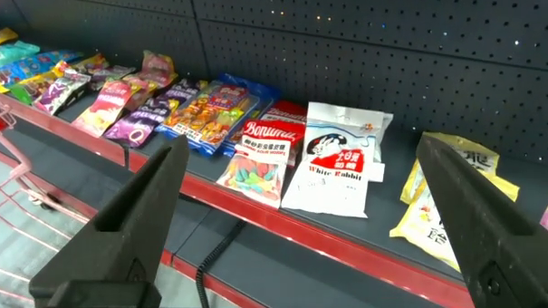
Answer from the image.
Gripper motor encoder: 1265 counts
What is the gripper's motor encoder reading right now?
The gripper motor encoder reads 1265 counts.

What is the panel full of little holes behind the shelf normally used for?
It is normally used as a backing board where hooks can be fitted to hang items for display.

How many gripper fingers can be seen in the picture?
Two fingers

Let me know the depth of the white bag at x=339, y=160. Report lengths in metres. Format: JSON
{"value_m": 0.516}

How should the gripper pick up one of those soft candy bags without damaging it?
Grip it gently so the packaging doesn't tear and the sweets inside aren't crushed.

